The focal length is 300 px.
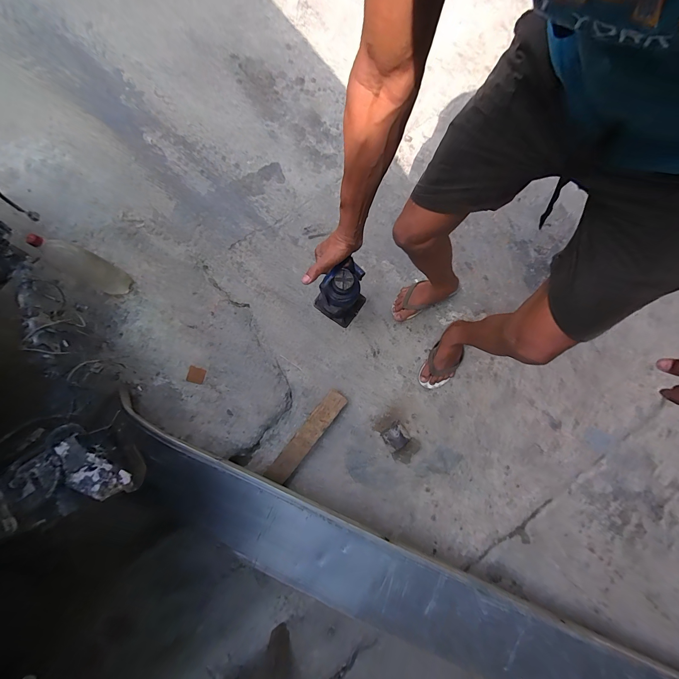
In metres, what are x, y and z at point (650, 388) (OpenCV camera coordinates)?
(0.954, 0.149, 0.930)

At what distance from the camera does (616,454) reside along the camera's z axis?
0.93 meters

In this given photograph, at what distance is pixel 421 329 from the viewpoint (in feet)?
3.36

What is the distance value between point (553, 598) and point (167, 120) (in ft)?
6.91

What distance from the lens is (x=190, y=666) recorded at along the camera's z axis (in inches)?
33.55

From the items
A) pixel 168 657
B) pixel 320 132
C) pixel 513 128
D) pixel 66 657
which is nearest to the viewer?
pixel 513 128

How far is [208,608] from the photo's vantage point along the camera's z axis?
0.90 m

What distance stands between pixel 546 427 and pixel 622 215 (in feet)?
2.37

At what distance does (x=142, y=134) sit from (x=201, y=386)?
3.382ft

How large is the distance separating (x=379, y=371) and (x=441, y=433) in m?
0.28

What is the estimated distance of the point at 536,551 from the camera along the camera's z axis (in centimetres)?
89.3

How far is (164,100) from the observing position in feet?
4.11

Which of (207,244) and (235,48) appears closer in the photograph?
(207,244)

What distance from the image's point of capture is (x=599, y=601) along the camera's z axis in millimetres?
863

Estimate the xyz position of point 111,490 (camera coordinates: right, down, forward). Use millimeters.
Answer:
(-402, 265, 534)

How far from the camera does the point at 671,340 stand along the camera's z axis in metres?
0.99

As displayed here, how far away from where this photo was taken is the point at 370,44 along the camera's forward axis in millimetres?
317

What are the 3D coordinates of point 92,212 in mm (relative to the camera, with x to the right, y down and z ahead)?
(-921, -476, 1132)

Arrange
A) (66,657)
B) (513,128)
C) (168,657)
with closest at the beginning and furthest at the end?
1. (513,128)
2. (66,657)
3. (168,657)

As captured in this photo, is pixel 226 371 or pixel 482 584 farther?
pixel 226 371

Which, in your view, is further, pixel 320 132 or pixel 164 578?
pixel 320 132

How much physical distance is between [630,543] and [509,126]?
116.2cm

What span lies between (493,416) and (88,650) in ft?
4.13
